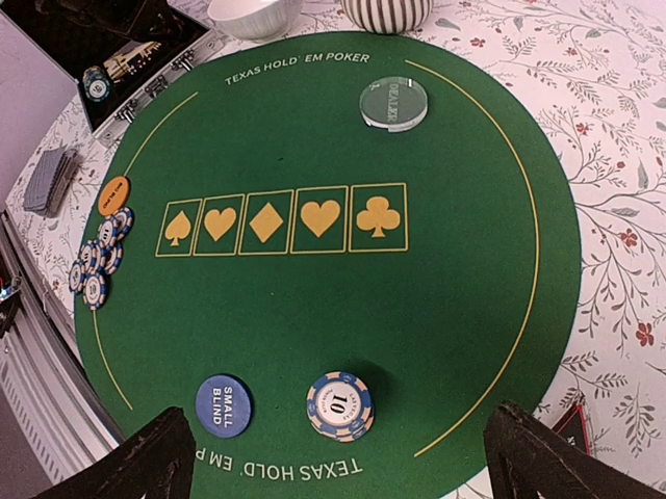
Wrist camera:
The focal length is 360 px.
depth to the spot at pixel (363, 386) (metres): 0.200
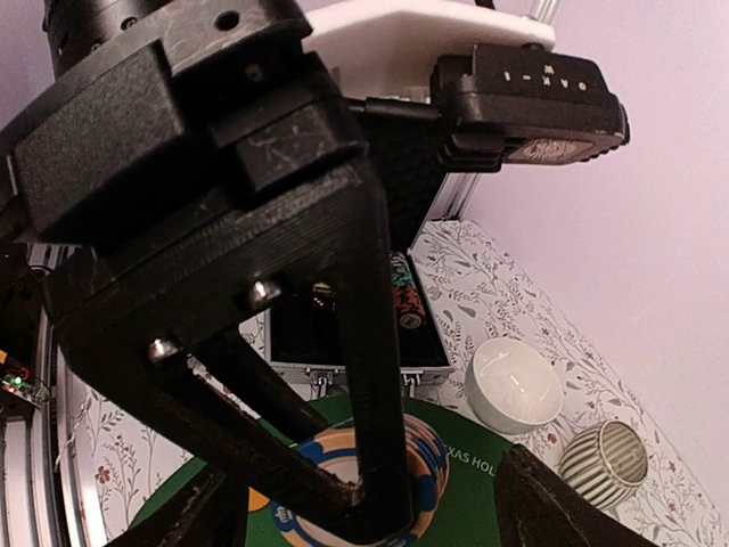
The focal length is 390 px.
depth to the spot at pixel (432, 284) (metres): 0.579
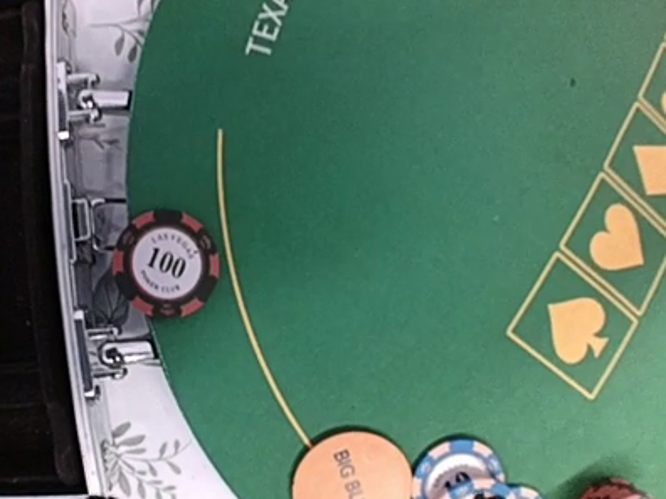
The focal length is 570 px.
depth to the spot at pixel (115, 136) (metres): 0.220
